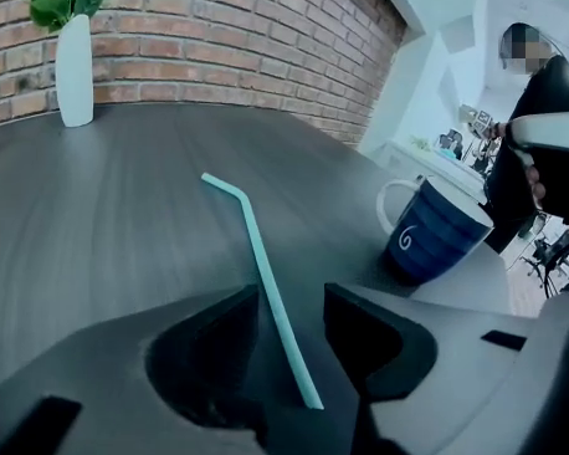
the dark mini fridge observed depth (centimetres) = Not in frame
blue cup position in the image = (x=434, y=235)
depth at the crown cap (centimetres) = Crown cap not found
